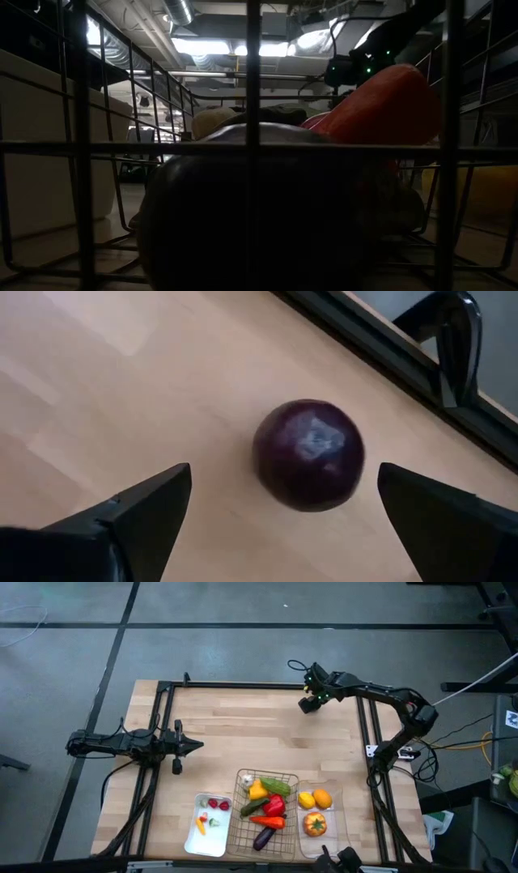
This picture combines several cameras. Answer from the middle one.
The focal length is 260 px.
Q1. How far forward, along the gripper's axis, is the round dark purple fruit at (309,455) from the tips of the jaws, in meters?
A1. 0.032 meters

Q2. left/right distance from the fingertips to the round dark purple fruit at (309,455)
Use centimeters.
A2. 1.6 centimeters to the right

